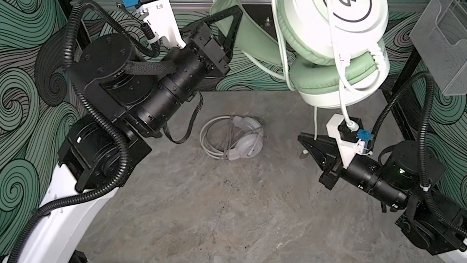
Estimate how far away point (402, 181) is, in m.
0.449
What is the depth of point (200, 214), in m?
0.913
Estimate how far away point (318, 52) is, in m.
0.274
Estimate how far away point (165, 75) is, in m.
0.362
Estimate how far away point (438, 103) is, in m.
1.045
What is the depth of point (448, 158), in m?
0.988
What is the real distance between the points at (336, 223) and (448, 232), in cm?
48.0
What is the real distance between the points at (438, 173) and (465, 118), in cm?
64.6
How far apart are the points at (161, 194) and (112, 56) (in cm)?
73.8
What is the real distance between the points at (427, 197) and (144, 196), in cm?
78.4
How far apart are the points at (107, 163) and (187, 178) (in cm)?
67.8
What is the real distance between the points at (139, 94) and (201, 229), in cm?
66.8
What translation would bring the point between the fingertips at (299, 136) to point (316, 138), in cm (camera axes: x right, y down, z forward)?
2.5, 0.3, -2.9
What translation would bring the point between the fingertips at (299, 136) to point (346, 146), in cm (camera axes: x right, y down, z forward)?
5.2, 1.1, -10.8
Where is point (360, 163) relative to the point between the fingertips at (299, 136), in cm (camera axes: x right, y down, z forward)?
9.0, 4.3, -7.3
